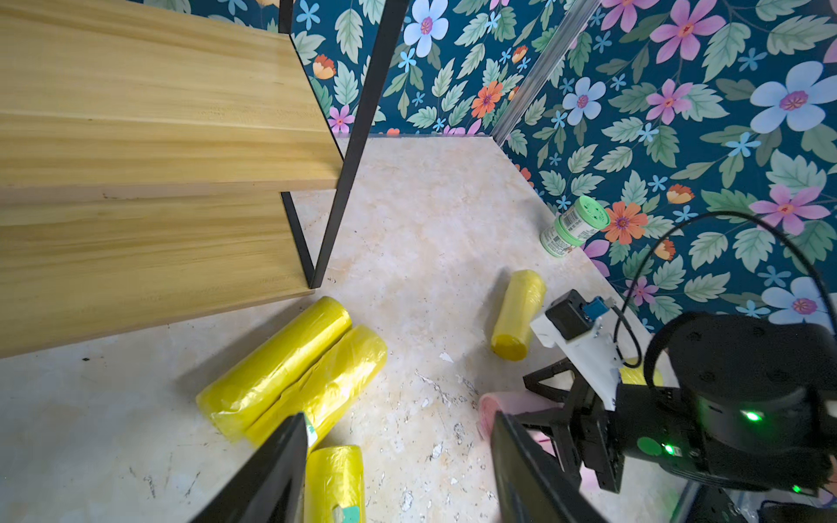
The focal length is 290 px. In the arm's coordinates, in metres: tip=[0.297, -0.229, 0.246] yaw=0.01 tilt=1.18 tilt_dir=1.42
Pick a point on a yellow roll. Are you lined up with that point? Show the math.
Yellow roll: pixel (245, 391)
Spot straight below the gripper: (320, 480)
Error right in the picture: about -0.071 m
Error up in the picture: about 0.055 m
Picture right, in the arm's axes = (cos(yaw), sin(yaw)) = (cos(0.01), sin(0.01)) = (1.000, 0.010)
Picture up, in the arm's axes = (-sin(yaw), cos(yaw)) = (-0.010, 1.000)
Move = error right * picture right + error up * picture up = -0.071 * (1.000, 0.010) + 0.055 * (-0.010, 1.000) = (-0.072, 0.054) m
Target = tip + move = (0.297, -0.229) + (-0.072, 0.054) = (0.225, -0.175) m
Length of the move = sqrt((-0.072)^2 + 0.054^2) = 0.090 m
Lined up (within 0.02 m)? 0.090 >= 0.02, so no
